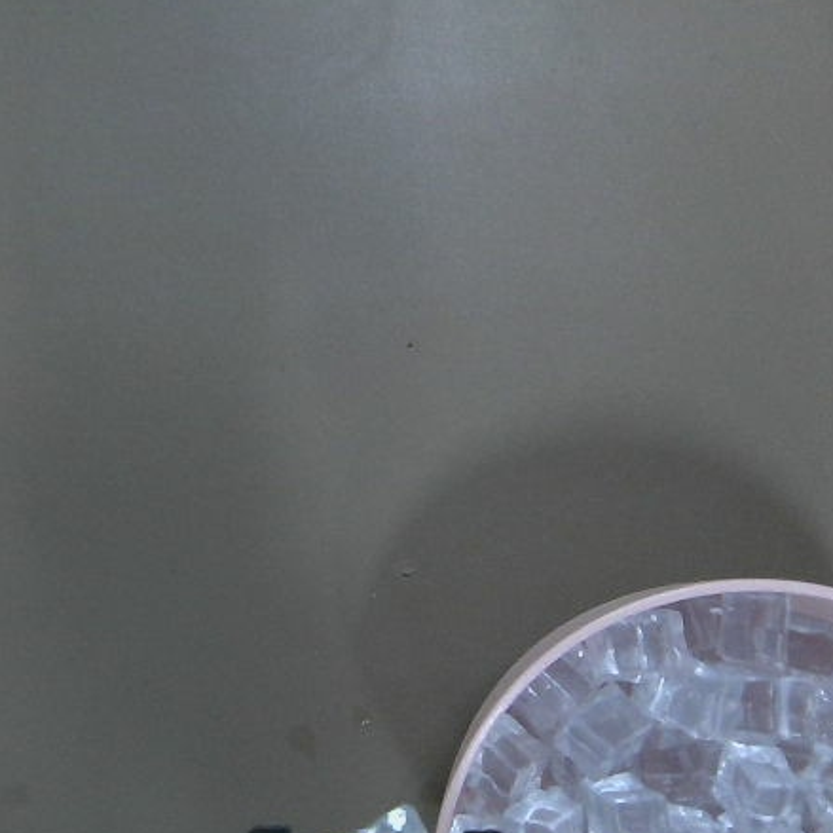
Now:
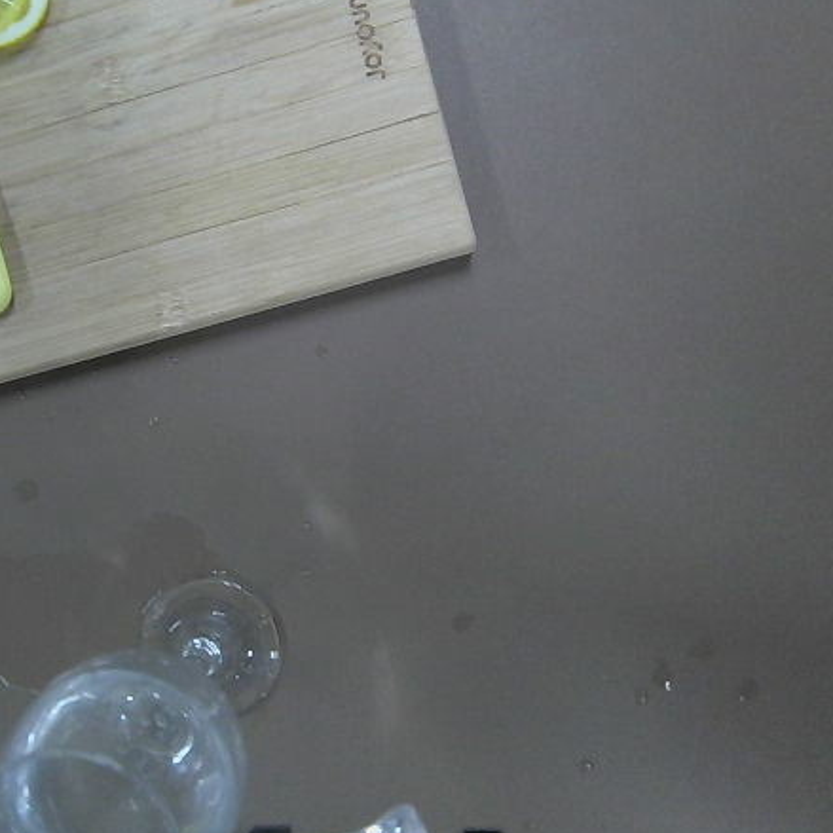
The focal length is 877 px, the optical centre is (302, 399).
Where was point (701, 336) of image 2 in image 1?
[88, 461]
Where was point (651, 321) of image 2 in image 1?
[42, 433]
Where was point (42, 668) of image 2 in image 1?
out of view
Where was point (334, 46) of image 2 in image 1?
out of view
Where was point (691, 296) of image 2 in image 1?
[87, 417]
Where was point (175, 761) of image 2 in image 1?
out of view
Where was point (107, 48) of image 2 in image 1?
out of view
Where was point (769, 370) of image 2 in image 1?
[148, 513]
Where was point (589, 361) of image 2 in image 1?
out of view
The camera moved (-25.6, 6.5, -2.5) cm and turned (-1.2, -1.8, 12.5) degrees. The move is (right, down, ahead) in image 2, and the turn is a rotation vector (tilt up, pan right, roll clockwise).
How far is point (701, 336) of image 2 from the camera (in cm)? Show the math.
Same point in image 1: (88, 461)
Lens distortion: small
With the camera's turn undone = (88, 461) rotated by (1.2, 1.8, -12.5) degrees = (133, 484)
Disparity in x = 133 - 701 = -568 px
Pixels from centre = 133 - 302 = -169 px
Depth = (focal length × move right - pixels from centre × move ahead) / disparity = (877 × (-25.6) - (-169) × (-2.5)) / (-568) = (-22451.2 - 422.5) / (-568) = -22873.7 / (-568) = 40.3 cm
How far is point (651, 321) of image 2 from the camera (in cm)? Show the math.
Same point in image 1: (42, 433)
Lens distortion: small
With the camera's turn undone = (42, 433) rotated by (1.2, 1.8, -12.5) degrees = (83, 466)
Disparity in x = 83 - 651 = -568 px
Pixels from centre = 83 - 302 = -219 px
Depth = (focal length × move right - pixels from centre × move ahead) / disparity = (877 × (-25.6) - (-219) × (-2.5)) / (-568) = (-22451.2 - 547.5) / (-568) = -22998.7 / (-568) = 40.5 cm
